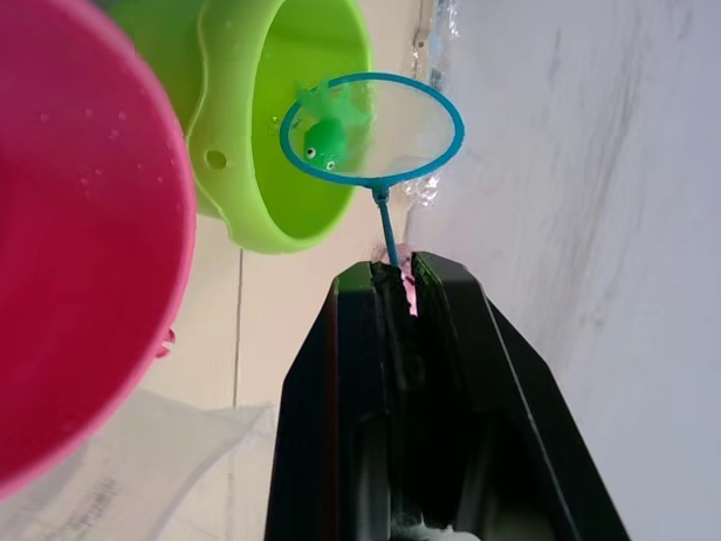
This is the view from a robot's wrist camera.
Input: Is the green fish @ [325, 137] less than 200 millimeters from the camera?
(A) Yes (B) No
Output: (A)
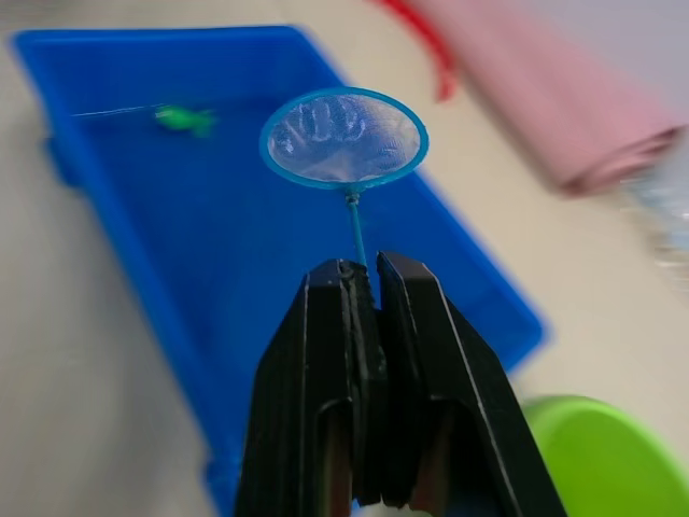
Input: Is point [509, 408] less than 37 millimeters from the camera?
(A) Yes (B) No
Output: (B)
